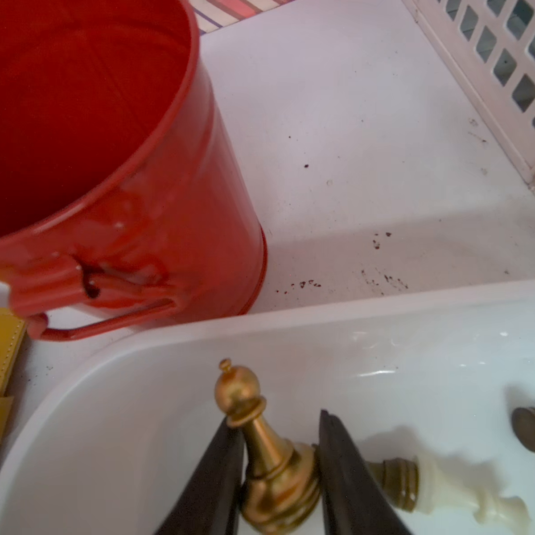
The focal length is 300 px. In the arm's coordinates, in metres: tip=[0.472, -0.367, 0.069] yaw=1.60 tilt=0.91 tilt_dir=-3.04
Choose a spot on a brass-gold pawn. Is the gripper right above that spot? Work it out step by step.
Brass-gold pawn: at (281, 491)
Going straight down, the gripper lands at: (278, 432)
Error right in the image ≈ 0.002 m
Error up in the image ≈ -0.013 m
Image right, in the arm's axes = (cos(yaw), sin(yaw)) = (cos(1.60), sin(1.60)) = (-0.029, 1.000)
Image up, in the arm's axes = (-sin(yaw), cos(yaw)) = (-1.000, -0.029)
Move = error right × image right + error up × image up = 0.002 × (-0.029, 1.000) + (-0.013) × (-1.000, -0.029) = (0.013, 0.002) m
Target = tip + move = (0.472, -0.367) + (0.013, 0.002) = (0.485, -0.365) m
Length of the move = √(0.013² + 0.002²) = 0.013 m
Lined up (within 0.02 m)? 0.013 < 0.02, so yes
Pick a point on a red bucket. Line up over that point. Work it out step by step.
Red bucket: at (117, 220)
Going straight down, the gripper lands at: (278, 432)
Error right in the image ≈ -0.033 m
Error up in the image ≈ 0.043 m
Image right, in the arm's axes = (cos(yaw), sin(yaw)) = (cos(1.60), sin(1.60)) = (-0.029, 1.000)
Image up, in the arm's axes = (-sin(yaw), cos(yaw)) = (-1.000, -0.029)
Move = error right × image right + error up × image up = -0.033 × (-0.029, 1.000) + 0.043 × (-1.000, -0.029) = (-0.042, -0.034) m
Target = tip + move = (0.472, -0.367) + (-0.042, -0.034) = (0.430, -0.401) m
Length of the move = √((-0.042)² + (-0.034)²) = 0.054 m
Lined up before moving (within 0.02 m)? 0.054 ≥ 0.02, so no
